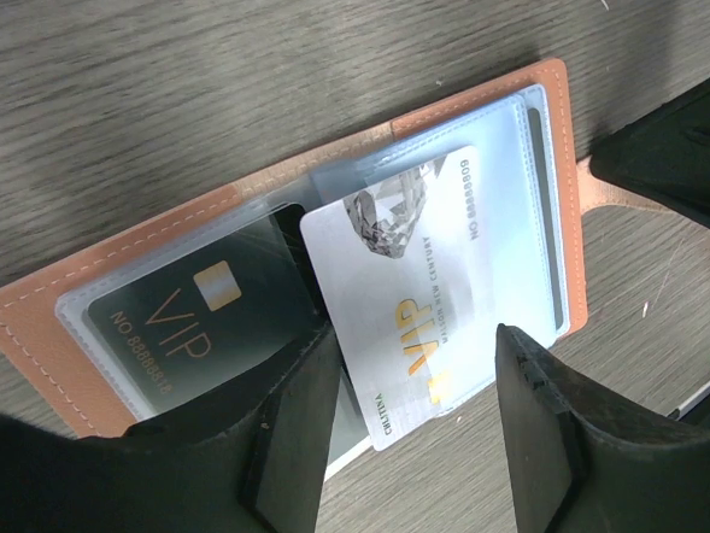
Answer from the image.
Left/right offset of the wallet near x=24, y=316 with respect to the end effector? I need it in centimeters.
8.2 centimeters to the left
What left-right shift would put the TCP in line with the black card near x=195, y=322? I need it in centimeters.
5.3 centimeters to the left
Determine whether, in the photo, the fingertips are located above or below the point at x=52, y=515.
above
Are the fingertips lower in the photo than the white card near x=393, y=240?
yes
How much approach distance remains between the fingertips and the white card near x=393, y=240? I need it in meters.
0.015 meters
